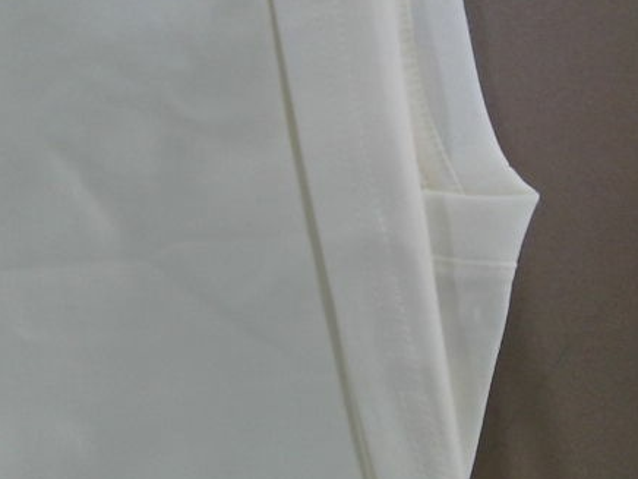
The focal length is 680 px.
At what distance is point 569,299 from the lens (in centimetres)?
20.4

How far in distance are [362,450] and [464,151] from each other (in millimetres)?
97

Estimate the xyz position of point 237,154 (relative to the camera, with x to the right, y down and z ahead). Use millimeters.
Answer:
(-25, -26, 211)

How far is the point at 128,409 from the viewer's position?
201 millimetres

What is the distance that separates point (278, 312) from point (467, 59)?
0.099m

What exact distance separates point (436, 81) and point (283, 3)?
5.4 centimetres

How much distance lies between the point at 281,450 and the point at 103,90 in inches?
4.77

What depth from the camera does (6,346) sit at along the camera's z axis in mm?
204

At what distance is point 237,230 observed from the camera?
208 mm

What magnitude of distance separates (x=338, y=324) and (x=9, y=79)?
4.89 inches

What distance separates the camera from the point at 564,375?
201 mm

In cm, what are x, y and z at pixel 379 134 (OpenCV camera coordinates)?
(1.9, -3.3, 21.1)

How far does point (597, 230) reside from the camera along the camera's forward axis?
0.206 m

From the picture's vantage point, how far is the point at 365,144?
0.693ft

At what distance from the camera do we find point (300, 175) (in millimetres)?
210

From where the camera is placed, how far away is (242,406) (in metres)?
0.201

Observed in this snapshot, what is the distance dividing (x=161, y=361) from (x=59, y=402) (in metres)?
0.031

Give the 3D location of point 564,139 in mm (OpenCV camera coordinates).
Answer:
(78, -32, 210)
